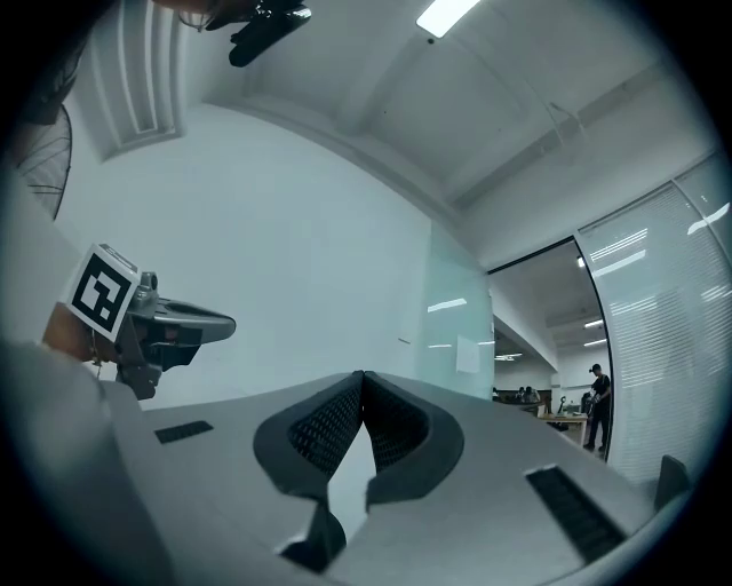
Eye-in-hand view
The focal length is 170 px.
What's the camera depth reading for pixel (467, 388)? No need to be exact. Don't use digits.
ninety-two centimetres
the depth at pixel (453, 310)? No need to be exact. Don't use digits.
one hundred eight centimetres
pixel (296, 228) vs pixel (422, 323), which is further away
pixel (422, 323)
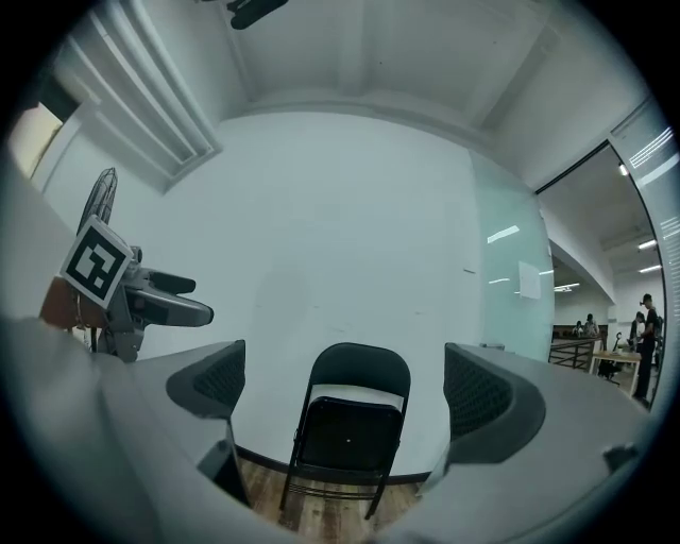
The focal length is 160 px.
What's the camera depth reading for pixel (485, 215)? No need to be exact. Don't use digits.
eighty-two centimetres
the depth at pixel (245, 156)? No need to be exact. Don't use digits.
ninety-one centimetres
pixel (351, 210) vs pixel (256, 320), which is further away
pixel (351, 210)
